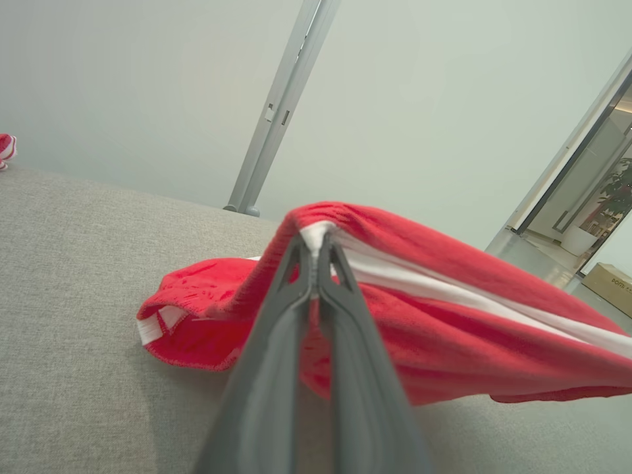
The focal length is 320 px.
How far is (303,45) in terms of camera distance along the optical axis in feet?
2.185

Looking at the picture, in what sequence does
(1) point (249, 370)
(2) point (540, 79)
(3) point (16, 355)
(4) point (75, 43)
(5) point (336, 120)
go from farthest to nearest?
(2) point (540, 79) → (5) point (336, 120) → (4) point (75, 43) → (3) point (16, 355) → (1) point (249, 370)

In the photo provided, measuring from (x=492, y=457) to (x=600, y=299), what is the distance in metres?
3.975

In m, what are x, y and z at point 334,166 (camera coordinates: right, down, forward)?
(0.050, -0.189, 0.855)

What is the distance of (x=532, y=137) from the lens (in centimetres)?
104.0

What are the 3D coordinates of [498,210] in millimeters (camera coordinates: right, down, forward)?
(659, -98, 1178)

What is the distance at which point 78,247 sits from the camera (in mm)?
272

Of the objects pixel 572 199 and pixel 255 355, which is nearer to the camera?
pixel 255 355

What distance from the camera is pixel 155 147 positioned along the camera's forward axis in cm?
66.0

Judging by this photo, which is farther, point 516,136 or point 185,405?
point 516,136

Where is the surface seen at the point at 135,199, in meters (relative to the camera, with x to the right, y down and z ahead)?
(-0.225, -0.048, 0.389)

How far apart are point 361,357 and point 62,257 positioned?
11.47 inches

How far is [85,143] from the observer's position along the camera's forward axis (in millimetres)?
605

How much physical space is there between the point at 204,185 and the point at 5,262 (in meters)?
0.539

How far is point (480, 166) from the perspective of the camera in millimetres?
1032

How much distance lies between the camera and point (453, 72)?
822mm

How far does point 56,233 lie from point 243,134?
0.502 m

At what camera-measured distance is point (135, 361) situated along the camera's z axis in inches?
8.43

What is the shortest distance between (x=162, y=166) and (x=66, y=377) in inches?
22.99

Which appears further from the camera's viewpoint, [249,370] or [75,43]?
[75,43]

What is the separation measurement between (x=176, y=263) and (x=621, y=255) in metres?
4.634

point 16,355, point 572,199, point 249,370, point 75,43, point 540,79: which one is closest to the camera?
point 249,370

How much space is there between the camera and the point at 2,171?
323 mm
